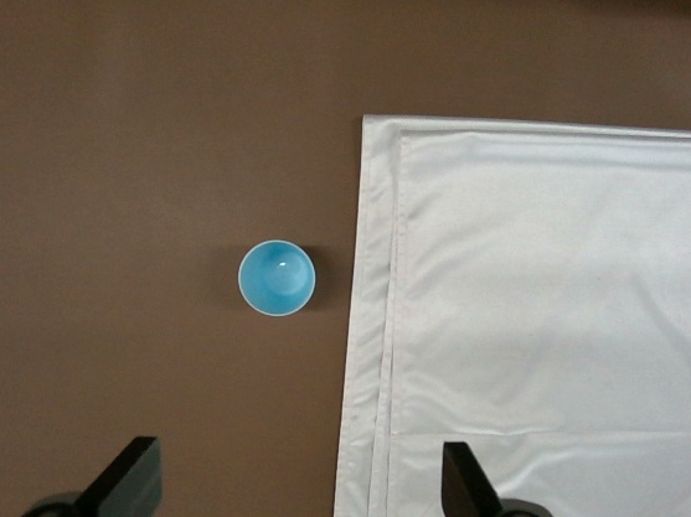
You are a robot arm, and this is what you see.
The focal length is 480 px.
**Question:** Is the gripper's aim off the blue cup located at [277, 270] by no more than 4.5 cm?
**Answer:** Nope.

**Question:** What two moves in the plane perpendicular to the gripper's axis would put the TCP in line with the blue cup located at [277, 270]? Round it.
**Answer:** 5 cm to the left and 4 cm up.

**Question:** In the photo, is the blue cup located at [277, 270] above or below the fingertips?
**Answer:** Above.

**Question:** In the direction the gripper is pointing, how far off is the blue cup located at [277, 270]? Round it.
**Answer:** 40 cm.

